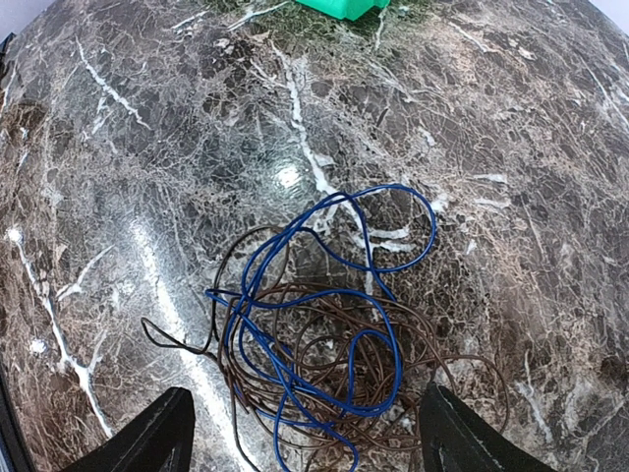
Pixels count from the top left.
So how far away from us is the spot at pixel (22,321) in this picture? The spot at pixel (22,321) sits about 21.7 centimetres away.
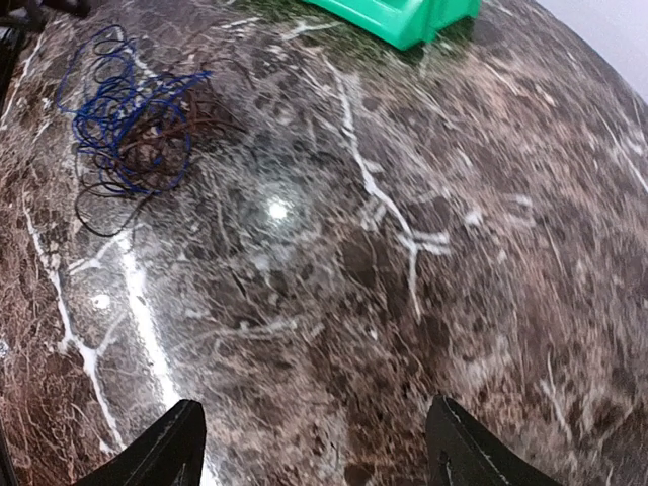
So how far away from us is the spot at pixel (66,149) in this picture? The spot at pixel (66,149) sits about 25.4 centimetres away.
